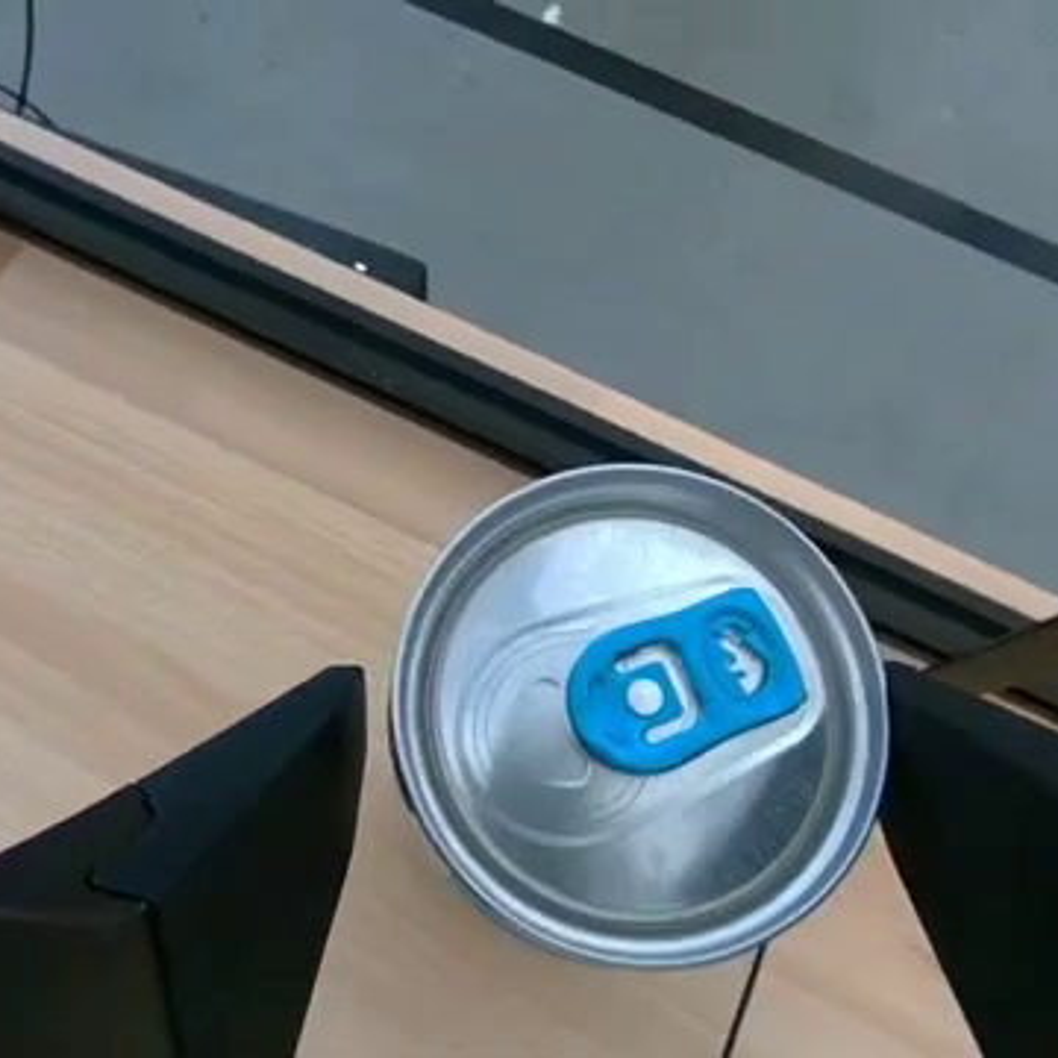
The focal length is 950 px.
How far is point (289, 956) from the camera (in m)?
0.082
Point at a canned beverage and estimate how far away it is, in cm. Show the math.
Pixel: (642, 695)
Edge pixels: (639, 465), (639, 965)
Span in the image = 965 - 465 = 500 px
True span ~ 5.1 cm
Distance = focal length * true span / span in the image = 950 * 5.1 / 500 = 9.7 cm
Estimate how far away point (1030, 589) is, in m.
0.297
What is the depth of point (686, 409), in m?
1.305
